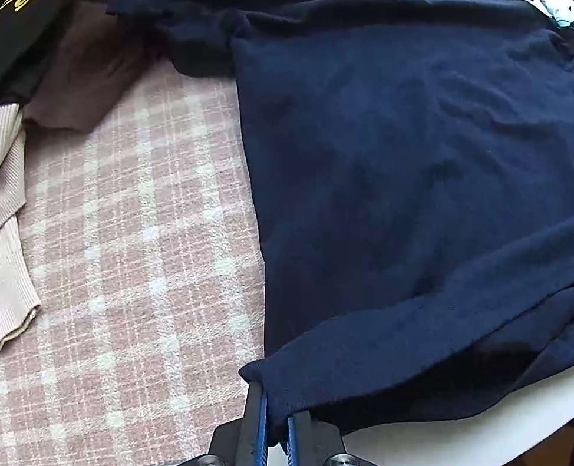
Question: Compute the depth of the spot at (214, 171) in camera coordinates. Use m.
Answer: ~0.261 m

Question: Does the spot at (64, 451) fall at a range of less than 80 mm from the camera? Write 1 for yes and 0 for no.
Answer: 0

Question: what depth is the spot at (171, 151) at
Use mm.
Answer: ~266 mm

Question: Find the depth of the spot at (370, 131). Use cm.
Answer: ~26.8 cm

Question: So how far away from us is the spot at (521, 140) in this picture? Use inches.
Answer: ~11.6 in

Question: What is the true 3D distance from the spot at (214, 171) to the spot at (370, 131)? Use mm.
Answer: ~121 mm

